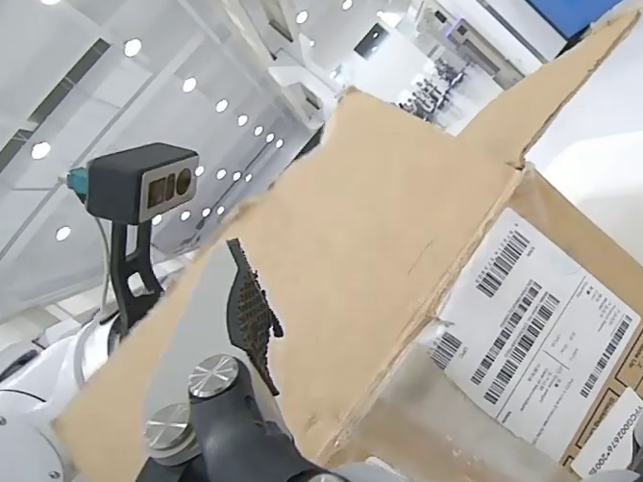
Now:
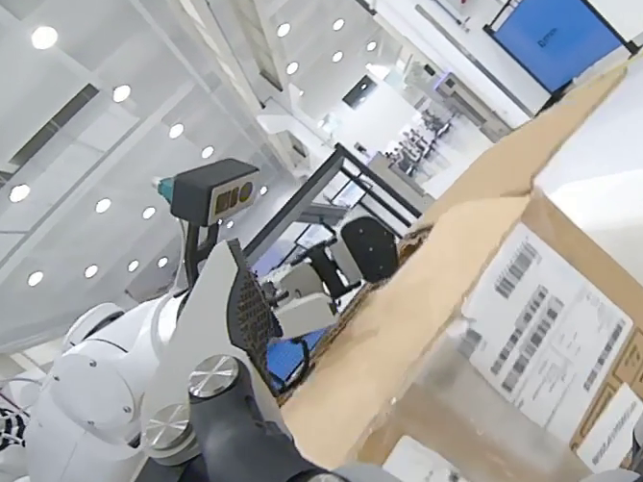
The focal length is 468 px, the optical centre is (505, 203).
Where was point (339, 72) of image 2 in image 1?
[350, 20]
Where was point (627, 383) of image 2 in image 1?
[631, 387]
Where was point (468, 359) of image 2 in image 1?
[443, 369]
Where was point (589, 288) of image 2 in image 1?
[590, 281]
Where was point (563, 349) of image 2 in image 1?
[558, 352]
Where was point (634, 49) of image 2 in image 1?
out of view
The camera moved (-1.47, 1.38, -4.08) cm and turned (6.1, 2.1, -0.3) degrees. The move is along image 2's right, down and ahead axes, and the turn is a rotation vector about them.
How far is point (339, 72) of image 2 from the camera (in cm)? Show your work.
Same point in image 1: (350, 20)
Lens distortion: small
Without the rotation = (350, 20) rotated by (-6.1, -2.1, 0.3) degrees = (337, 73)
Disparity in x = 337 - 339 = -2 px, too small to triangulate
Depth by eye: about 631.5 cm
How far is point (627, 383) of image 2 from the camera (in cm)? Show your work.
Same point in image 1: (631, 387)
Lens distortion: small
Without the rotation = (631, 387) rotated by (-6.1, -2.1, 0.3) degrees = (617, 446)
Disparity in y = 446 - 383 = 63 px
Pixels from centre = 446 - 203 = 243 px
Depth = (focal length * move down - pixels from centre * move ahead) / disparity = (468 * 1.38 - 243 * (-4.08)) / 63 = (645.84 - (-991.44)) / 63 = 1637.28 / 63 = 26.0 cm
